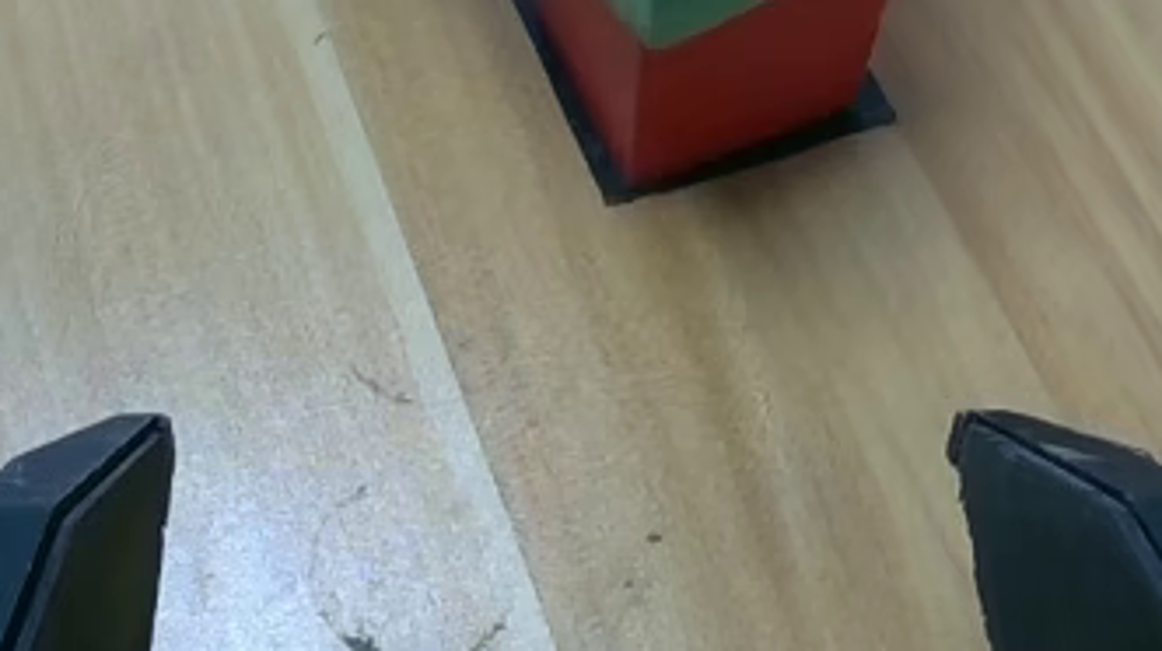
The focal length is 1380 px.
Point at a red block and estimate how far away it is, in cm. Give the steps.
Position in the image: (698, 99)
Opposite edges: (560, 56), (865, 68)
Size in pixels = √((865 − 560)² + (68 − 56)²) = 305 px
Actual size ≈ 4.6 cm
Depth = focal length × actual size / size in pixels = 1380 × 4.6 / 305 = 20.8 cm
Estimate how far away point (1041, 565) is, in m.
0.108
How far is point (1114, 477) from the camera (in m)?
0.103
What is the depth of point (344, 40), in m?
0.230
